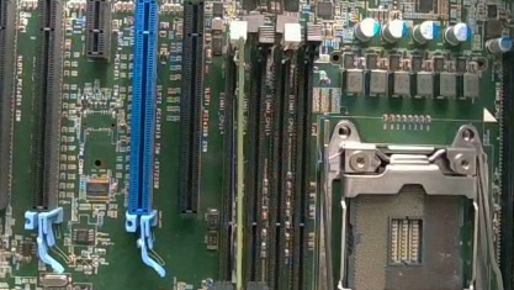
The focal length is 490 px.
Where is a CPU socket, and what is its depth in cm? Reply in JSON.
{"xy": [412, 232], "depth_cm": 21.3}
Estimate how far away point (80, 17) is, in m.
0.213
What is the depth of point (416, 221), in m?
0.213
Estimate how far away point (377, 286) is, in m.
0.211
